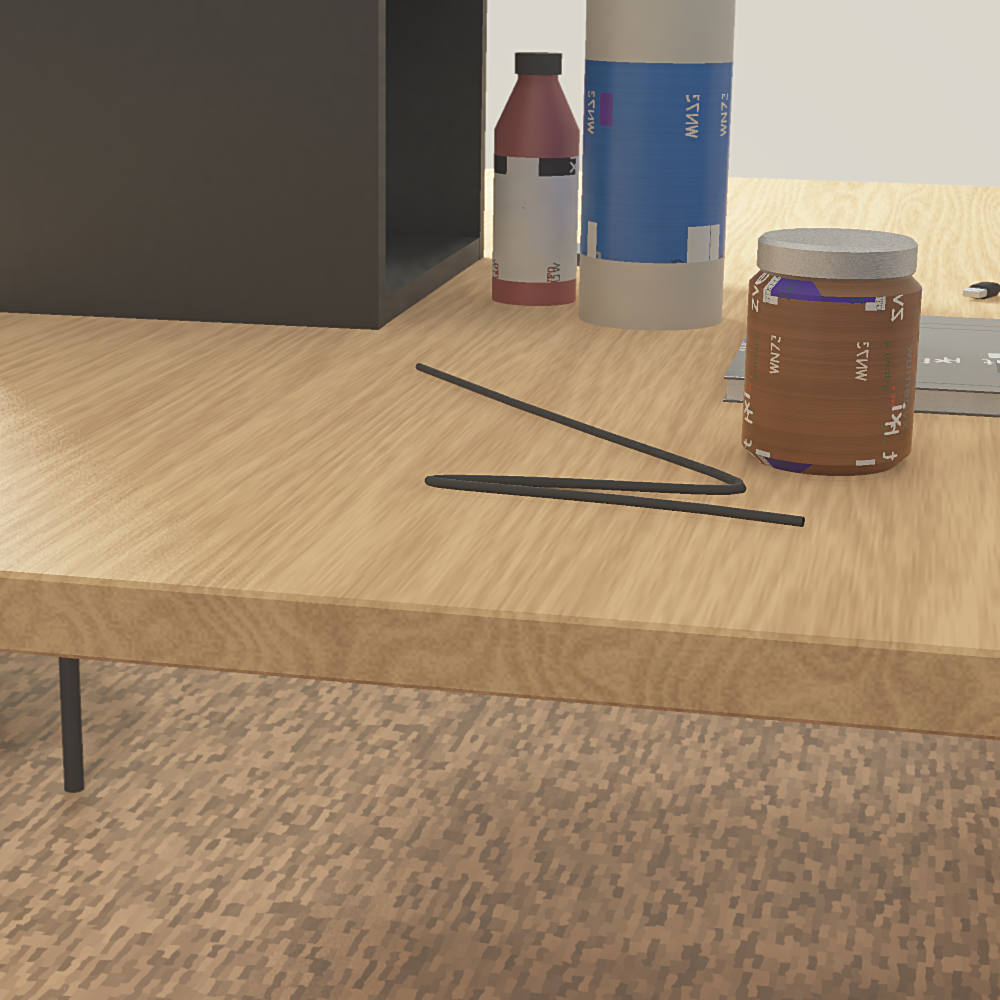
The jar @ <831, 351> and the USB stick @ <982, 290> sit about 0.52 metres from each other.
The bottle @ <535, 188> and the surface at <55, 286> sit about 0.30 metres from each other.
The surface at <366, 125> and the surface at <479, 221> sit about 0.32 metres from each other.
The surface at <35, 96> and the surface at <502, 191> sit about 0.29 metres from each other.
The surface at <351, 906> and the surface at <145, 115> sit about 1.49 metres from each other.
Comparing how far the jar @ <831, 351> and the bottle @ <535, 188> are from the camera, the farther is the bottle.
